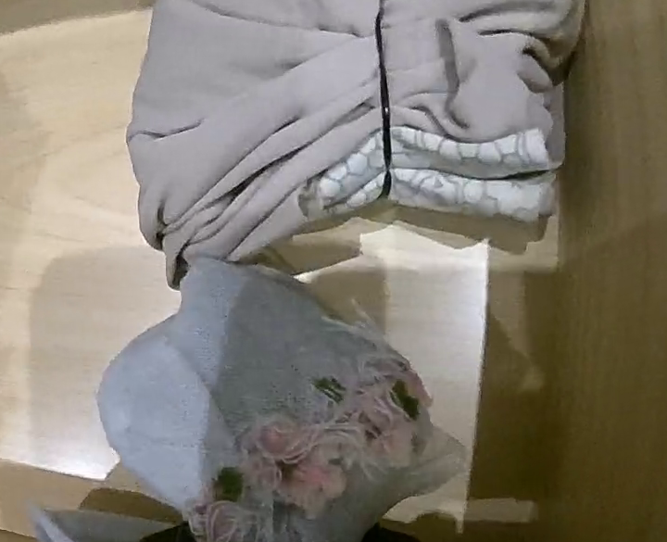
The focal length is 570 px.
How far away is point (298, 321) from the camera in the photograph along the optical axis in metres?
0.098

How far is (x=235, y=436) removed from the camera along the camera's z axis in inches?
3.28

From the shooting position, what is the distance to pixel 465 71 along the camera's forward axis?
8.8 cm

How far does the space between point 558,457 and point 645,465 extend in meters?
0.039

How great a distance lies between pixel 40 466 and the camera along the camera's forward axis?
13.7cm

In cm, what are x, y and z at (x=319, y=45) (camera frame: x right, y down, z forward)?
(-0.2, -3.8, 9.3)

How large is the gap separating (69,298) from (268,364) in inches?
3.01

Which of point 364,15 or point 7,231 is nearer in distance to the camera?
point 364,15

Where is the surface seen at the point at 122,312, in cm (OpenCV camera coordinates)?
(-5.3, 1.0, 13.8)

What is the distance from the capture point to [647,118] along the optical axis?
0.299 feet

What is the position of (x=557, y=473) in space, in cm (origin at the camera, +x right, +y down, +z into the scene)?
(5.2, 4.5, 12.0)

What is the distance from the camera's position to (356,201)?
0.331 ft

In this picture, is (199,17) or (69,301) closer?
(199,17)

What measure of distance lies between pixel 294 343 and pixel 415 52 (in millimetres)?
52

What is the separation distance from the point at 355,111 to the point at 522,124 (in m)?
0.027

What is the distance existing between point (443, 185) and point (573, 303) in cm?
5.0

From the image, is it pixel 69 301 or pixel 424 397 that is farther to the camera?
pixel 69 301

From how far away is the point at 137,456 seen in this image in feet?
0.298

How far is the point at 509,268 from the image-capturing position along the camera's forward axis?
0.134 metres

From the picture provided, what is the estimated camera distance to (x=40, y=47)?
5.75 inches
